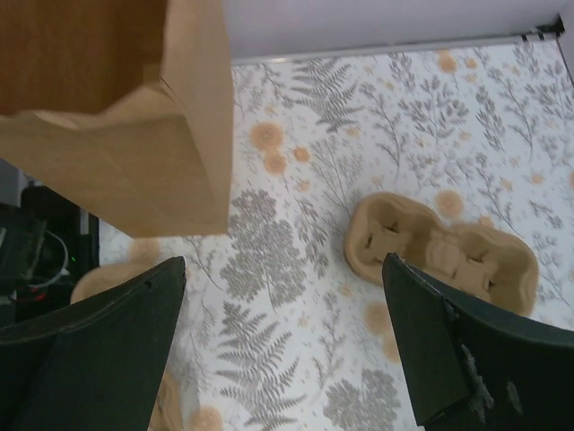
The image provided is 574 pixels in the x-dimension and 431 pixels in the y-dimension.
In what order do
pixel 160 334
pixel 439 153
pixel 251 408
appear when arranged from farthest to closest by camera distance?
pixel 439 153 → pixel 251 408 → pixel 160 334

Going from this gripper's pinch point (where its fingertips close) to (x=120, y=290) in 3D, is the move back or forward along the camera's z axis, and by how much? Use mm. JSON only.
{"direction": "back", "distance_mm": 45}

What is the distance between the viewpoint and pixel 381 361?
0.423m

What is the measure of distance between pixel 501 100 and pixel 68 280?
2.117 feet

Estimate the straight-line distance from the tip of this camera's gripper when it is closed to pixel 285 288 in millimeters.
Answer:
298

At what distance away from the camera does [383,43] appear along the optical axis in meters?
0.578

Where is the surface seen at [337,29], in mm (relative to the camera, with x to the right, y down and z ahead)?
(77, -292, 537)

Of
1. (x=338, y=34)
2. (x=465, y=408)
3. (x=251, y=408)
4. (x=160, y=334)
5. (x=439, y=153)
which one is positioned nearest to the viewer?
(x=465, y=408)

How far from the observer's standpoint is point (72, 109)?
0.304 meters

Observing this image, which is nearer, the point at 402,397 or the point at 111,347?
the point at 111,347

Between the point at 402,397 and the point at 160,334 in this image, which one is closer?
the point at 160,334

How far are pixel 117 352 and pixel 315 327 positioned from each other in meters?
0.360

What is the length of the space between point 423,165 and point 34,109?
44.2 centimetres

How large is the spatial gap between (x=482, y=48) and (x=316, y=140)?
312mm

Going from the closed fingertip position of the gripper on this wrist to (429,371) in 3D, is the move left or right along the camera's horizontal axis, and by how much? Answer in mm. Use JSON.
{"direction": "right", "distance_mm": 43}

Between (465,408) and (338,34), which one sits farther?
(338,34)

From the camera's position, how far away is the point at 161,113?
6.78 inches

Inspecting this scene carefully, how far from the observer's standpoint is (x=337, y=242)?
0.457 meters

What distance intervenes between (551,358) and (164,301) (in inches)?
4.37

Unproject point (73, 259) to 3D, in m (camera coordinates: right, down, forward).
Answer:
(-0.263, 0.049, 0.429)

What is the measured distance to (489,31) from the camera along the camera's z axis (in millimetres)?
586

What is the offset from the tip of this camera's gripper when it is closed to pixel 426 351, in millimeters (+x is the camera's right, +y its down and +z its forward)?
(43, 20, -46)

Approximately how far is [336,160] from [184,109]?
33.0 centimetres

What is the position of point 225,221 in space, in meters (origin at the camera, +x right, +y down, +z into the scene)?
(-0.072, 0.002, 0.413)

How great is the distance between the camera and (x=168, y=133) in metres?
0.193

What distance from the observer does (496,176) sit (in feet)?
1.609

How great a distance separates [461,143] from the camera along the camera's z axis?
1.643ft
